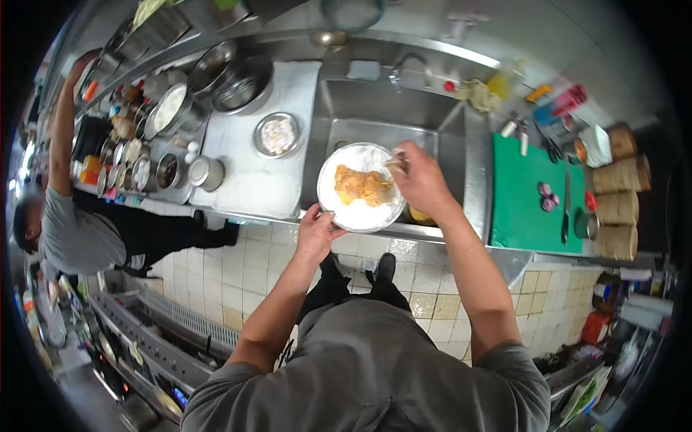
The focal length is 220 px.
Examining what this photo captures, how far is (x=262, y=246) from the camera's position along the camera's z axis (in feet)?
5.369

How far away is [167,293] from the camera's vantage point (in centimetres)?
186.1

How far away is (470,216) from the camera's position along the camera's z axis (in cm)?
62.3

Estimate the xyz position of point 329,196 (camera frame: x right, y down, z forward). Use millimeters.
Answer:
(-41, -42, 504)

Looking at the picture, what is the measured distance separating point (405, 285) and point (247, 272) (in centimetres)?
124.4

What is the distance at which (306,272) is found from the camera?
449 millimetres

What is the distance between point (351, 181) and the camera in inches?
18.75

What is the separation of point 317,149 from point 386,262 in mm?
907

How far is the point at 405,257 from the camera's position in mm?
1547

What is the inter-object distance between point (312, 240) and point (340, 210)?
0.337ft

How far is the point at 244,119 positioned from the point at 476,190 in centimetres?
83.1

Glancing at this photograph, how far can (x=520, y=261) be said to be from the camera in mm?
947

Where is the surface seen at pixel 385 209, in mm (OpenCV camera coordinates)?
(89, -12, 515)

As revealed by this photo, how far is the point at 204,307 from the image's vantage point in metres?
1.771

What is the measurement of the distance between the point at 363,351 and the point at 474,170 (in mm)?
635

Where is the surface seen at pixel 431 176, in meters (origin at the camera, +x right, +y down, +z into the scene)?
(0.139, -0.065, 0.348)

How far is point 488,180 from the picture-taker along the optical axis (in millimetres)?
631
